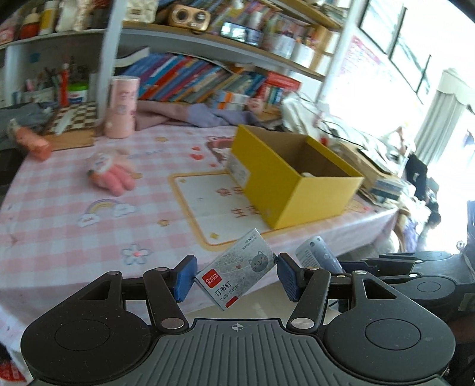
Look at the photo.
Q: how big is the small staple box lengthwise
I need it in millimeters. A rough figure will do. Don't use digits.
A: forty-eight millimetres
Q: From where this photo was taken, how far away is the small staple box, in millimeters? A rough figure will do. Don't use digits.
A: one hundred thirty-three millimetres
